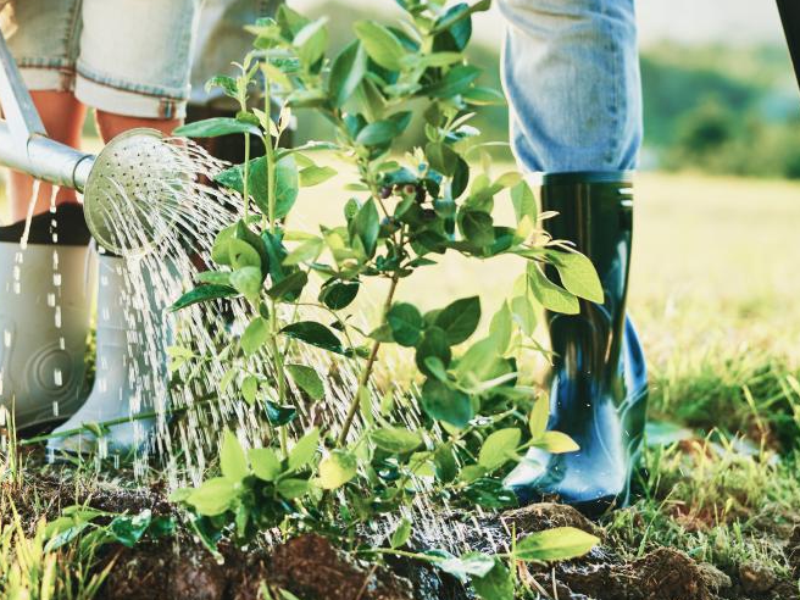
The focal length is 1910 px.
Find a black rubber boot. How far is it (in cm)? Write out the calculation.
Pixel: (590, 355)
Edges: (588, 514), (599, 175)
Size in pixels = sqrt((599 - 588)^2 + (514 - 175)^2) = 339 px
Physical size ≈ 33.1 cm
Depth = focal length * physical size / size in pixels = 1910 * 33.1 / 339 = 186.5 cm
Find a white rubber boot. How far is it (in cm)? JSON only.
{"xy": [31, 334], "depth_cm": 191.5}
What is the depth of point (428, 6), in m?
1.367
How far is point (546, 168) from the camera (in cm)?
193.3
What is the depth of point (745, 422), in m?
2.152
